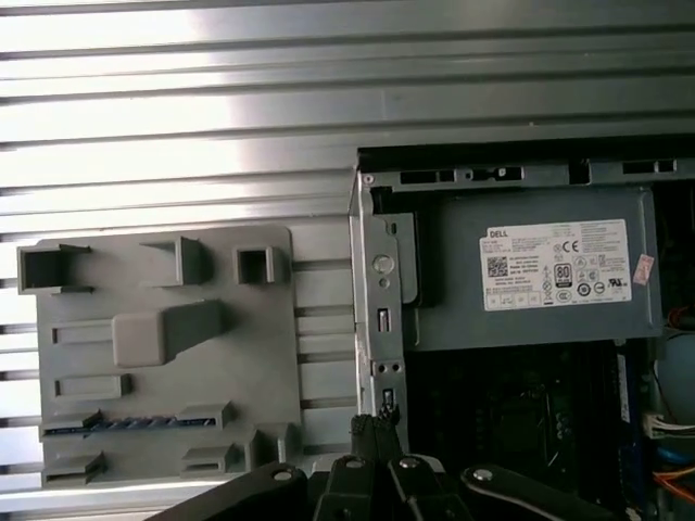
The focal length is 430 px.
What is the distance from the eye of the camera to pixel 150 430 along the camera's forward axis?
35.6cm

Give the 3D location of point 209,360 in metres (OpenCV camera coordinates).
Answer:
(-0.115, 0.080, 0.361)

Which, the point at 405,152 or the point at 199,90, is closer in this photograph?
the point at 405,152

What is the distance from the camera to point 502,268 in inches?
8.63

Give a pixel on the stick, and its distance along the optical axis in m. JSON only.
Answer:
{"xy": [121, 424], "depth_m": 0.349}

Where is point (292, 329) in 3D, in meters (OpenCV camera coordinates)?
(-0.045, 0.053, 0.365)

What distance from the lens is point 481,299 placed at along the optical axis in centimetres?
21.9

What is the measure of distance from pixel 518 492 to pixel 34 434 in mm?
414

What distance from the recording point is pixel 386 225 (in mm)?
205

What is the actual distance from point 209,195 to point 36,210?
0.495ft

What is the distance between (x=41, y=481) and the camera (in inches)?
13.18

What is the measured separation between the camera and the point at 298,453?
14.15 inches

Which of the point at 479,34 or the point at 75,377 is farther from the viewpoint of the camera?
the point at 479,34

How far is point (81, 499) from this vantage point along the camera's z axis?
36.2 cm

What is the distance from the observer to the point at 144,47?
0.37 m

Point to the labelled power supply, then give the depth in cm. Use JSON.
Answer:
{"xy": [521, 315], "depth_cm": 21.9}

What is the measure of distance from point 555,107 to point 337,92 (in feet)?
0.64

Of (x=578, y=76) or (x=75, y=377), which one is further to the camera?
(x=578, y=76)

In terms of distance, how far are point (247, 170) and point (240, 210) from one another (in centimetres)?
3.4

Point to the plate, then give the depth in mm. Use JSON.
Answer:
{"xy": [273, 359], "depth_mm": 364}
